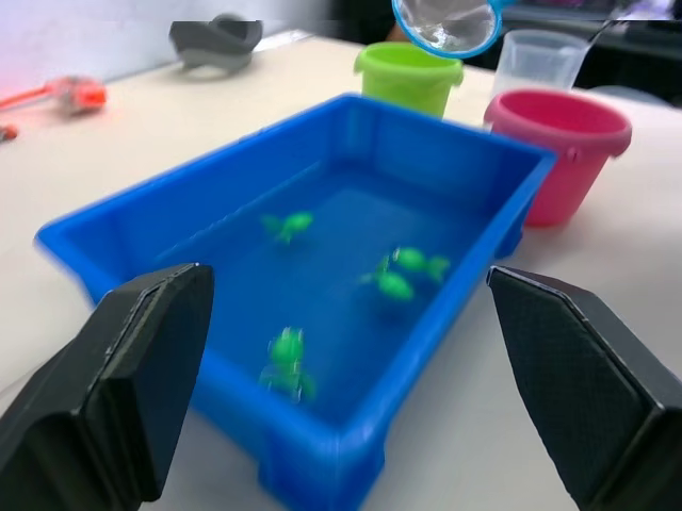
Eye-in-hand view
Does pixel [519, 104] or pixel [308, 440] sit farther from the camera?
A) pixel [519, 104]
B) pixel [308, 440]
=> A) pixel [519, 104]
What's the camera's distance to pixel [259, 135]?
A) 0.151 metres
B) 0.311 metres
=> B) 0.311 metres
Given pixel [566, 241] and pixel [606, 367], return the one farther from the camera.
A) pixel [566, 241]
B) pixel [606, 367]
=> A) pixel [566, 241]
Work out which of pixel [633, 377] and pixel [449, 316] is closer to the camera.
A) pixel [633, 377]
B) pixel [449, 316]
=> A) pixel [633, 377]
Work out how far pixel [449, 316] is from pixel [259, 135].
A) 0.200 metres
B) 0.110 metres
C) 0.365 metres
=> A) 0.200 metres
